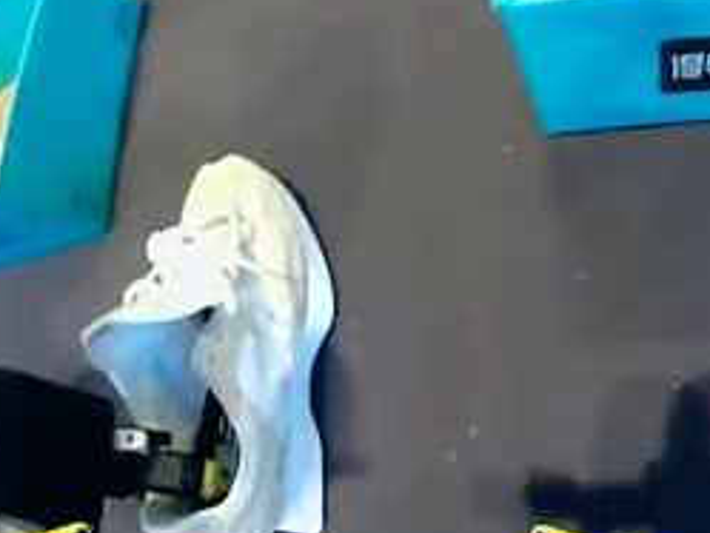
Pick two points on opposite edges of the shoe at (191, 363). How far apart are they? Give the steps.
Physical size ≈ 14.8 cm
Edges: (108, 377), (324, 341)
Apparent size = sqrt((324 - 108)^2 + (377 - 341)^2) = 219 px
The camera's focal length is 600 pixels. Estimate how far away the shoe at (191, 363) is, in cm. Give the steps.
Depth = focal length * physical size / apparent size = 600 * 14.8 / 219 = 40.5 cm
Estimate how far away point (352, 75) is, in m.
0.456
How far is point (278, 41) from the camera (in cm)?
50.5
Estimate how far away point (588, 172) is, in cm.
35.3
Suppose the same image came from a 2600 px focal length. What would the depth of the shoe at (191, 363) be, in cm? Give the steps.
Depth = focal length * physical size / apparent size = 2600 * 14.8 / 219 = 175.7 cm
